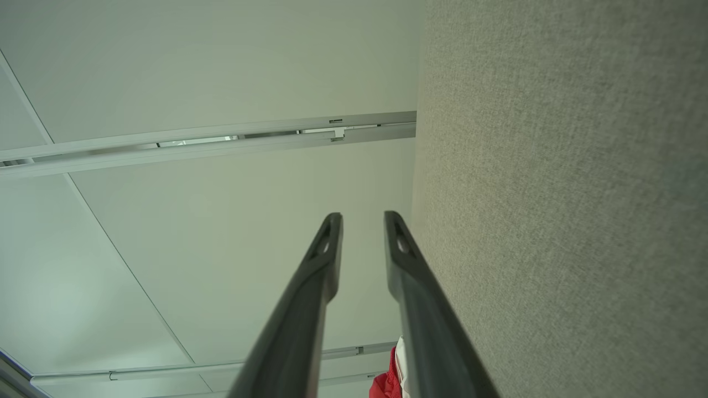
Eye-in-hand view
I want to know how far the point at [573, 204] is from the camera. Use mm. Format: JSON -> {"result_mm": 118}
what depth is the point at [243, 172] at
Use mm. Format: JSON -> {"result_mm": 543}
If I drew a straight line from the point at [519, 85] to the point at [177, 232], how long would it be, in mm? Format: JSON -> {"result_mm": 673}
How far back from the lens is the point at [519, 85], in mm? Format: JSON -> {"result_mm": 140}
Give me the depth of the point at [604, 317]. Use mm. Format: JSON -> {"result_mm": 109}
Estimate how far the point at [243, 172] lies from the point at [604, 317] in the physical scene. Use mm. Format: JSON -> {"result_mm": 550}
Please report the distance between the lens and the point at [177, 232]. Use mm. Format: JSON -> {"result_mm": 596}
Which is at less depth: the point at [546, 214] or the point at [519, 349]? Format: JSON -> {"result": "point at [546, 214]"}
